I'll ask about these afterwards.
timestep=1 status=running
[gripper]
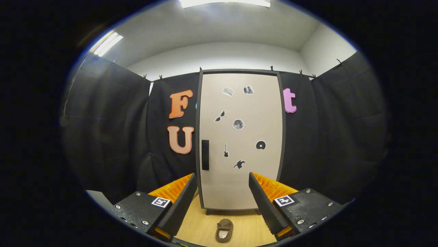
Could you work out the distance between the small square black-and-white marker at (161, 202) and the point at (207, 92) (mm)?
446 mm
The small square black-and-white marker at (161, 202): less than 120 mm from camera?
yes
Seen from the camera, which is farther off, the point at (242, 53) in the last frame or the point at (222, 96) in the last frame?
the point at (242, 53) in the last frame
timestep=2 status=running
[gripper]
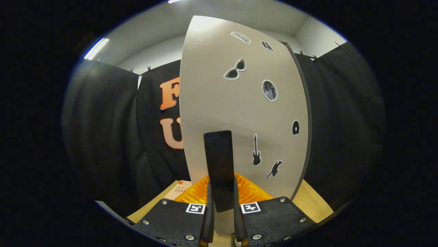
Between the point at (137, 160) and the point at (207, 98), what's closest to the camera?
the point at (207, 98)
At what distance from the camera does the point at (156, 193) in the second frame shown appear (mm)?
769 mm
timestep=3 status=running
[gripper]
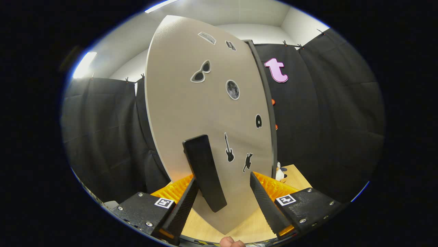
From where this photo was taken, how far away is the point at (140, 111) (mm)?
911 mm
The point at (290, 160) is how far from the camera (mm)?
755 mm
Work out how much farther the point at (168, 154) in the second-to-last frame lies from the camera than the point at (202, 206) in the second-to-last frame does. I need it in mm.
745 mm
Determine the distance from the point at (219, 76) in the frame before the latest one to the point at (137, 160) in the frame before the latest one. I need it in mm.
1069 mm
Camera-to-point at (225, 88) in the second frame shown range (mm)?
137 mm
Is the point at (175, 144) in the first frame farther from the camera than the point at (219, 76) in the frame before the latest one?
yes
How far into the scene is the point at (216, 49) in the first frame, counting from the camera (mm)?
1139 mm
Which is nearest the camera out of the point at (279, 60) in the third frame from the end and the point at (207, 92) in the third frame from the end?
the point at (207, 92) in the third frame from the end
